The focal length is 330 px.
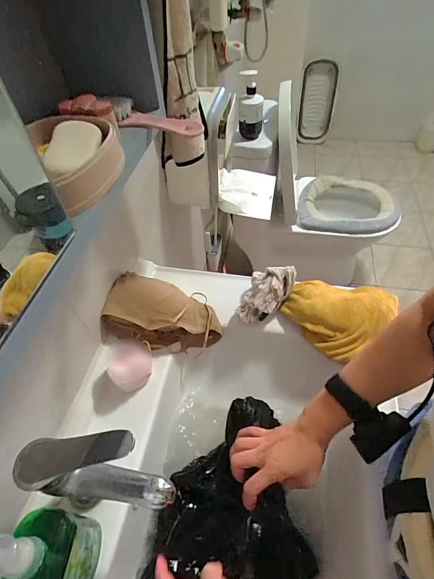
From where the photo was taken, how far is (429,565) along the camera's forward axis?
11.79 inches

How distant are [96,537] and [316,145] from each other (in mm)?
2483

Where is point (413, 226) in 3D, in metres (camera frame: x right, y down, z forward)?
(1.071, -0.343, 1.818)

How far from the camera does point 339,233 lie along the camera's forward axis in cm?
129.3

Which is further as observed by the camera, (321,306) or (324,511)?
(321,306)

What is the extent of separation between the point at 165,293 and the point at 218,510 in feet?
1.09

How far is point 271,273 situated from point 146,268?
0.26m

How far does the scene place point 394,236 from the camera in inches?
68.17

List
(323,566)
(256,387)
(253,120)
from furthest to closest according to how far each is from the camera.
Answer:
(253,120), (256,387), (323,566)

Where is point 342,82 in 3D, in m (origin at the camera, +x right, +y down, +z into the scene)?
(0.874, -1.444, 2.324)

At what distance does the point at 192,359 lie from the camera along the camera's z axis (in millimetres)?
610

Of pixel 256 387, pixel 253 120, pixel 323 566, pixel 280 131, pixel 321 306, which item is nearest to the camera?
pixel 323 566

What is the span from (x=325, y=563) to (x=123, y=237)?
58.3cm

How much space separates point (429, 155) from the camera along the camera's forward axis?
2.16 meters

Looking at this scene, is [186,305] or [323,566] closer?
[323,566]

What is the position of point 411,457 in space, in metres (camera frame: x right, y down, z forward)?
(0.212, 0.183, 0.364)

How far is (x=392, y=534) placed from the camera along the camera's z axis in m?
0.35

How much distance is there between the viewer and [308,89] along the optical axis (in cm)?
208.3

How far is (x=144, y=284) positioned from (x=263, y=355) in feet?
0.82

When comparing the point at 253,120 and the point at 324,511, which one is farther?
the point at 253,120

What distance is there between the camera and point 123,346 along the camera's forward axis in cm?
51.5

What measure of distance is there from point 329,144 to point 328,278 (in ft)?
4.43

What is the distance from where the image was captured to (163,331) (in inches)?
22.43
